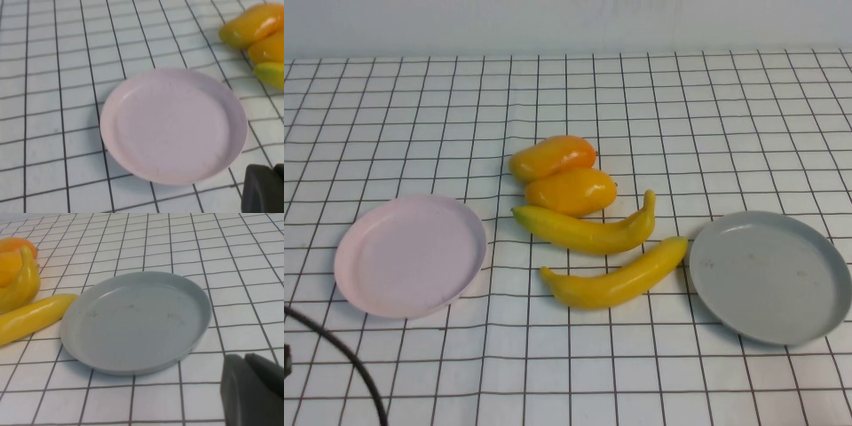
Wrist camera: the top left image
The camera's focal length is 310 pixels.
The width across the pink plate near (171, 126) works out to 18.3 centimetres.
The z-distance from the camera to the pink plate near (171, 126) is 40.3 centimetres.
